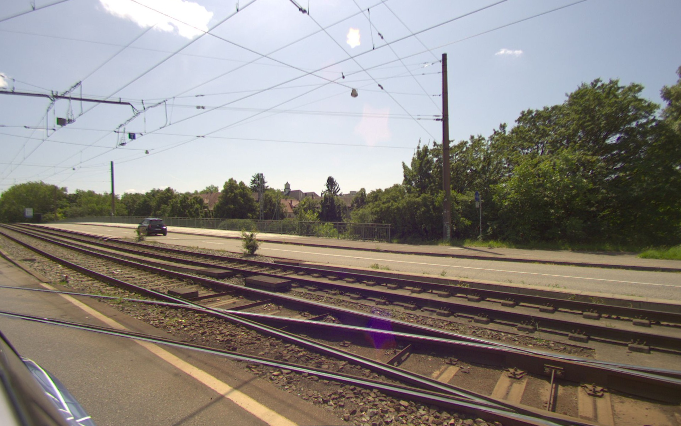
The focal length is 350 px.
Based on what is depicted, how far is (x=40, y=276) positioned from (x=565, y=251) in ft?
63.6

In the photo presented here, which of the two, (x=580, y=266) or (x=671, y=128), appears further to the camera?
(x=671, y=128)

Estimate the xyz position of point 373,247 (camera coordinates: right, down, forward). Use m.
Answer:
(2.04, 1.88, 19.04)

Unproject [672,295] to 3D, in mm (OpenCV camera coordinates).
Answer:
(7084, 1707, 7430)

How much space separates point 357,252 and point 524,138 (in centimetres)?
1663

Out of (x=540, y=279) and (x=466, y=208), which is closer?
(x=540, y=279)

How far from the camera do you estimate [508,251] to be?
54.4 ft

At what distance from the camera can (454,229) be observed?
22.7 metres

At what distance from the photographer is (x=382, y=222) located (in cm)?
2569

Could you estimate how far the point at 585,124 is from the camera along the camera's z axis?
21.6 meters

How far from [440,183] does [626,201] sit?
1090 centimetres

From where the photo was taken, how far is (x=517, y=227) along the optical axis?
20570mm

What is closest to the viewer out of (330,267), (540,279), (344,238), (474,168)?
(540,279)

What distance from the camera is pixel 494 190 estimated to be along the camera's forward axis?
2195 centimetres

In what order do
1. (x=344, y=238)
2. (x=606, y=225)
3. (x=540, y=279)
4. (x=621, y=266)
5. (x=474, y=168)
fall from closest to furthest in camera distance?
(x=540, y=279) → (x=621, y=266) → (x=606, y=225) → (x=474, y=168) → (x=344, y=238)

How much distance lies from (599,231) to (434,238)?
903 cm

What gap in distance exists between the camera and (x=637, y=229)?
21.2 metres

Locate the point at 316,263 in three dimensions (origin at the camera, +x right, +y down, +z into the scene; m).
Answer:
(-0.62, 1.66, 11.69)

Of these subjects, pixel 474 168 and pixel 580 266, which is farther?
pixel 474 168

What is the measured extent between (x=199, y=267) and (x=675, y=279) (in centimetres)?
1330

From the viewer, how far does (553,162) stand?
67.1 ft

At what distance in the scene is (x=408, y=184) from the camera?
25.4 metres

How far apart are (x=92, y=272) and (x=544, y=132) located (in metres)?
27.1
